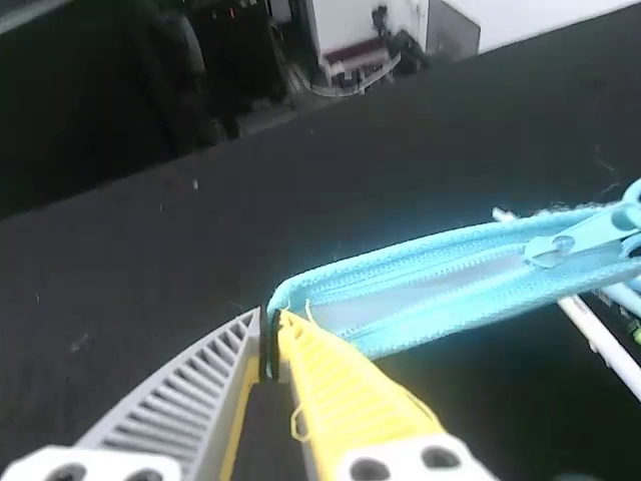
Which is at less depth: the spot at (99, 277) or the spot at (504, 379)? It looks like the spot at (504, 379) is nearer.
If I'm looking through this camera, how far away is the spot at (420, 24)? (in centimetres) I'd say 150.6 centimetres.
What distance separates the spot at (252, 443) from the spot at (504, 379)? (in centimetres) Somewhere around 17.1 centimetres.
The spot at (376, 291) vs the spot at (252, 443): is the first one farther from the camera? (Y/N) N
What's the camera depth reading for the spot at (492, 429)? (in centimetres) Somewhere near 28.2 centimetres.
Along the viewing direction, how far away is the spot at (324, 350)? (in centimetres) About 10.9 centimetres from the camera.
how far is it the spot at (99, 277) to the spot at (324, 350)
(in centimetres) Roughly 36.9 centimetres in a straight line.
